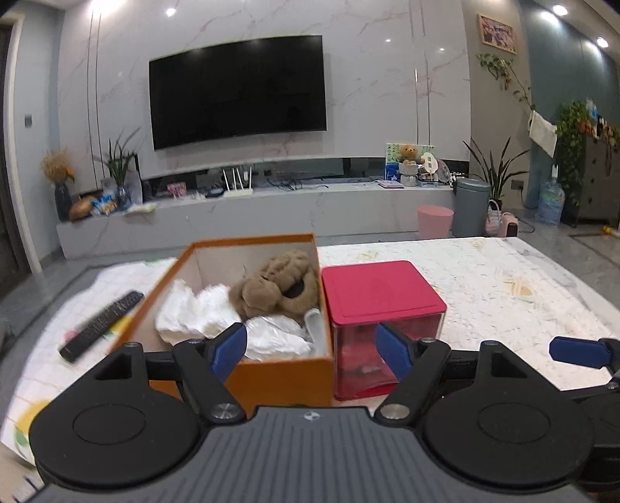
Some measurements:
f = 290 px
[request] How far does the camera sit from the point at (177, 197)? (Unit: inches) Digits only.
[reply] 73.6
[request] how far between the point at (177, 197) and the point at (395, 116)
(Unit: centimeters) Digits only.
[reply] 164.3
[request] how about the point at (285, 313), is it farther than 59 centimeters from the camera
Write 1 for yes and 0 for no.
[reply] 0
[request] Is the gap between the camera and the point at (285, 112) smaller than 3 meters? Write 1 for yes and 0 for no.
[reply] 1
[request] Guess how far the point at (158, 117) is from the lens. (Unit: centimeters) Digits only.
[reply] 159.0
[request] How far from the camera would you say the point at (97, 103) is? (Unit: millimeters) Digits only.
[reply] 1526
